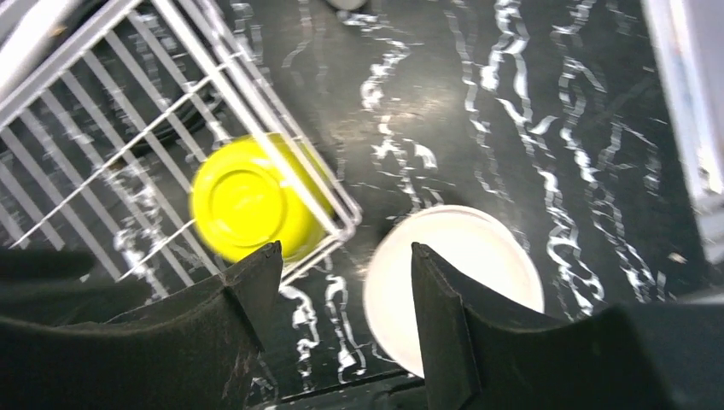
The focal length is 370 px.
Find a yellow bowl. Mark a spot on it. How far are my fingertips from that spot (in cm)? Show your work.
Where the fingertips would meet: pixel (343, 252), depth ≈ 14.9 cm
Yellow bowl: pixel (249, 211), depth ≈ 26.4 cm
Forward = object depth - fingertip depth = 26.4 - 14.9 = 11.5 cm
Right of the fingertips ≈ -7.3 cm
Down from the fingertips ≈ -1.6 cm
Total distance = √(forward² + right² + down²) = √(11.5² + (-7.3)² + (-1.6)²) = 13.7 cm
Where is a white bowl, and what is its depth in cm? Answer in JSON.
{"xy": [464, 234], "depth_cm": 24.7}
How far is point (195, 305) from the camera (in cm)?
8.3
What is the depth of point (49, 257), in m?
0.24
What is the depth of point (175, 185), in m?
0.36
